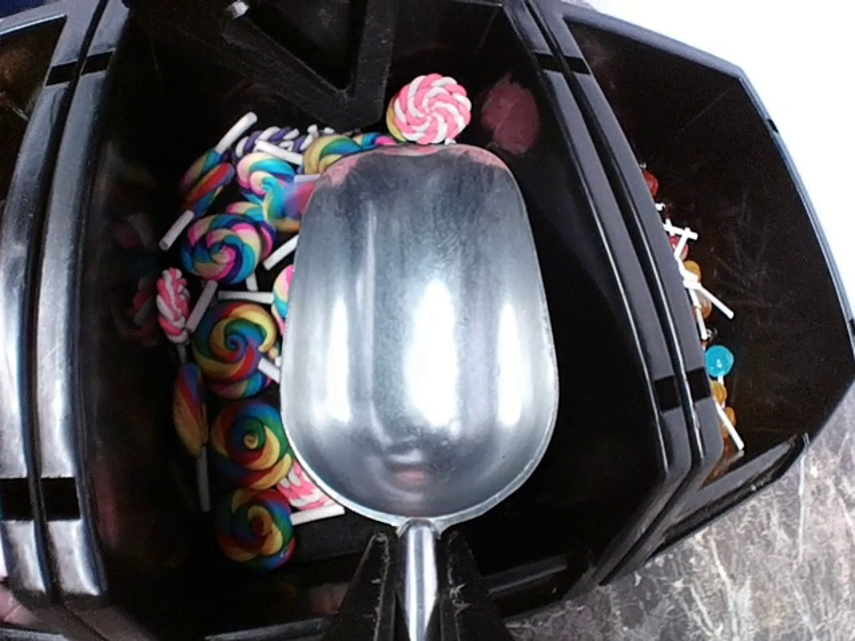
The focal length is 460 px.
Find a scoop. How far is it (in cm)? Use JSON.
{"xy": [420, 374], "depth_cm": 8.0}
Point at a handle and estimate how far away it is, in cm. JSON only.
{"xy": [420, 581], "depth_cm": 7.1}
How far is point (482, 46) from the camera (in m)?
0.125
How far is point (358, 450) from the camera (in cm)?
7.8
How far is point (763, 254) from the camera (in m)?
0.156
